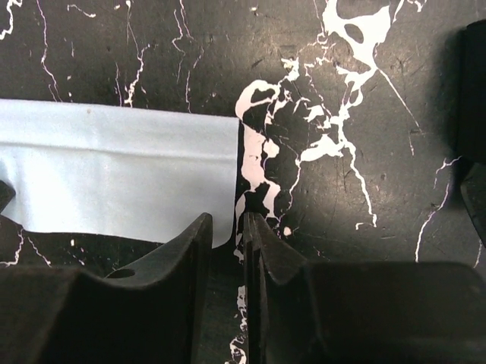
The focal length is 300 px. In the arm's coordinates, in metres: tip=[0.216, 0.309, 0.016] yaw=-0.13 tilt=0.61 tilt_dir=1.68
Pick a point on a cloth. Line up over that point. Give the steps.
Cloth: pixel (121, 174)
Going straight down, the gripper lands at: (228, 215)
Offset right in the picture ~ -0.055 m
Offset up in the picture ~ 0.019 m
Picture right, in the arm's axes = (cos(yaw), sin(yaw)) = (cos(-0.13), sin(-0.13)) = (0.992, -0.130)
Picture up, in the arm's axes = (-sin(yaw), cos(yaw)) = (0.130, 0.992)
Move = offset right * picture right + offset up * picture up = -0.055 * (0.992, -0.130) + 0.019 * (0.130, 0.992) = (-0.052, 0.026) m
Goal = tip + move = (0.216, 0.309) + (-0.052, 0.026) = (0.164, 0.335) m
Length of the move = sqrt((-0.052)**2 + 0.026**2) = 0.058 m
Already lined up (within 0.02 m)? 0.058 >= 0.02, so no
